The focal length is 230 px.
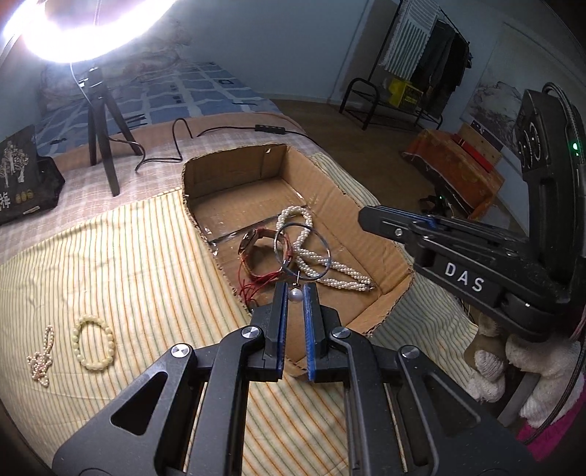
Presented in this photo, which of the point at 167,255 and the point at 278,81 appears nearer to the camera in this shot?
the point at 167,255

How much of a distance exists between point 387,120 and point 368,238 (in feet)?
7.511

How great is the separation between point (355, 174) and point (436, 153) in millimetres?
704

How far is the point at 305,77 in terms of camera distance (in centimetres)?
159.3

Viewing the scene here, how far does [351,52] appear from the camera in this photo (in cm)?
152.5

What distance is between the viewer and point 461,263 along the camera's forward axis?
7.2 cm

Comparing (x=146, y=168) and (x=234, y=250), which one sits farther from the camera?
(x=146, y=168)

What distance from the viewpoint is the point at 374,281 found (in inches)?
10.63

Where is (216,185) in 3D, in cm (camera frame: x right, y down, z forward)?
(-10.6, -6.4, 29.7)

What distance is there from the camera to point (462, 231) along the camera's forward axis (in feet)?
0.428

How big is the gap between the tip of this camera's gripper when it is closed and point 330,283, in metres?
0.125

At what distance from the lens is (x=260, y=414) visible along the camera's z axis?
0.152 metres

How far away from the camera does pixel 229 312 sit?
0.210 m

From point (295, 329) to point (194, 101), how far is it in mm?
685

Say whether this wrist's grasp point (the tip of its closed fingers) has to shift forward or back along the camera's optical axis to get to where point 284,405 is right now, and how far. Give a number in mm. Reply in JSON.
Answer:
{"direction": "forward", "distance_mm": 31}

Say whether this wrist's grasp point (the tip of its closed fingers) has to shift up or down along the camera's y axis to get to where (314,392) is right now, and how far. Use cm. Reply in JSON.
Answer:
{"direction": "down", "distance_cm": 12.0}

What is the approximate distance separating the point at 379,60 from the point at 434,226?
1884mm

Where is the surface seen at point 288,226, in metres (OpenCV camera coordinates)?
(-0.006, -0.006, 0.295)

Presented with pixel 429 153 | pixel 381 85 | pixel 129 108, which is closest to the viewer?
pixel 129 108

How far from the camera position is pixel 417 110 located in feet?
7.205

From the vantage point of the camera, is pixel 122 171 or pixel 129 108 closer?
pixel 122 171

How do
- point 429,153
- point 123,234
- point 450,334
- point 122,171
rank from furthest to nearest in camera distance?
point 429,153 → point 122,171 → point 450,334 → point 123,234

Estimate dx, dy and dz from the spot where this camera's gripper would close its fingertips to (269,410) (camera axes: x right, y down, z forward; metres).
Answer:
(-0.022, 0.128, 0.025)

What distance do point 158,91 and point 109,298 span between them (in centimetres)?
78.5

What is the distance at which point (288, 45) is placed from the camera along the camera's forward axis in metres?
1.291

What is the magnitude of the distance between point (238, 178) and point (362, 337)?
0.944 feet

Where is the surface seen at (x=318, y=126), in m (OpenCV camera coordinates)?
(0.175, -0.719, 1.436)
